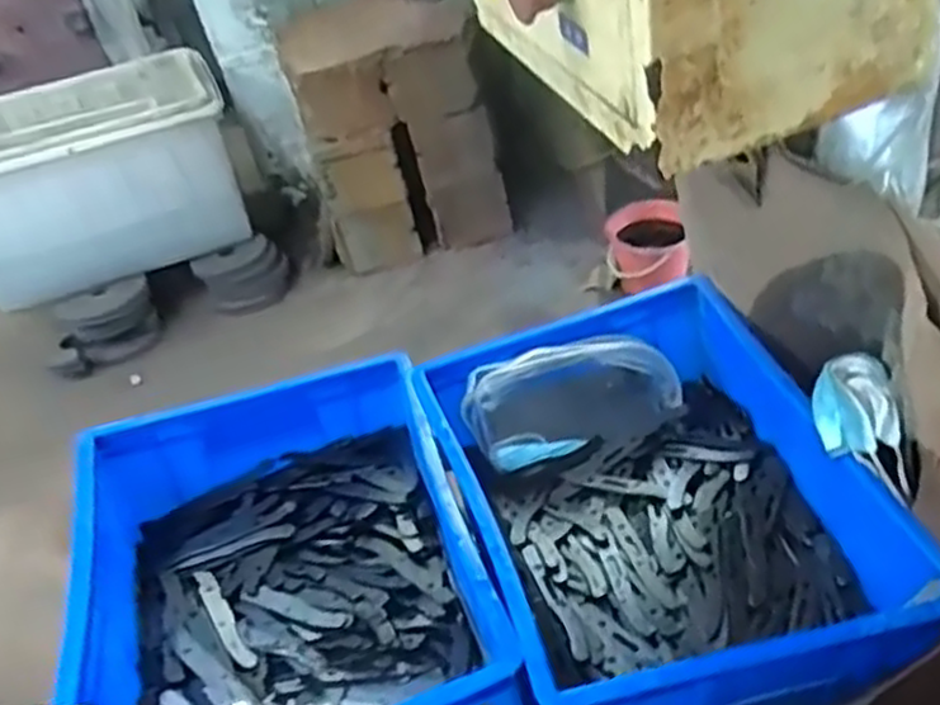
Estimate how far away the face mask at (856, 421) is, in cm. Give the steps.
Endpoints: (868, 353), (906, 507)
Physical size ≈ 12.1 cm
Size in pixels = √((906 - 868)² + (507 - 353)²) = 159 px
Focal length ≈ 870 px
Distance from the camera = focal length · physical size / size in pixels = 870 · 12.1 / 159 = 66.2 cm
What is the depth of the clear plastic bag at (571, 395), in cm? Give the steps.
Endpoints: (467, 427), (674, 368)
Physical size ≈ 20.5 cm
Size in pixels = √((674 - 467)² + (427 - 368)²) = 215 px
Distance from the camera = focal length · physical size / size in pixels = 870 · 20.5 / 215 = 83.0 cm
